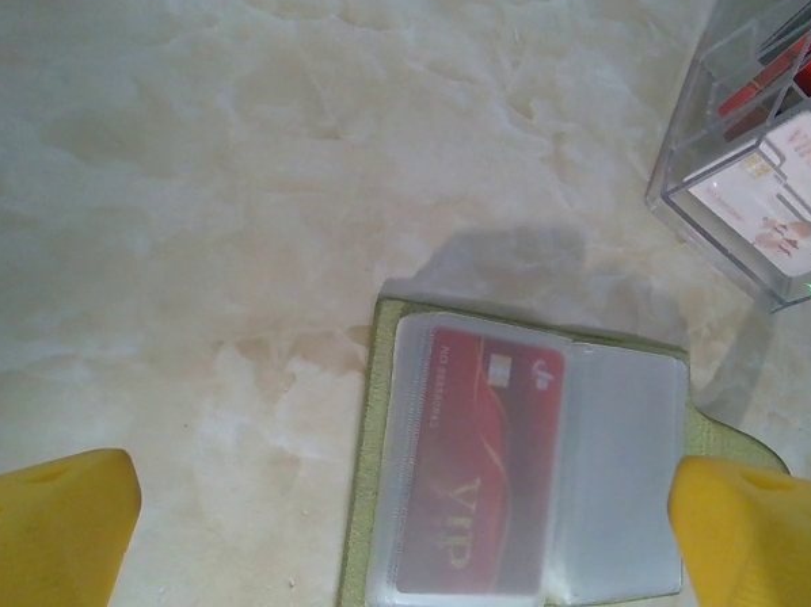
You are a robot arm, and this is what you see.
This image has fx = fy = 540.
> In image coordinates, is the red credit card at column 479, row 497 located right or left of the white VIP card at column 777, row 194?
Left.
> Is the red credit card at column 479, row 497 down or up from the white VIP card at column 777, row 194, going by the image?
Down.
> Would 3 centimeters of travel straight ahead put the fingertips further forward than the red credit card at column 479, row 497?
No.
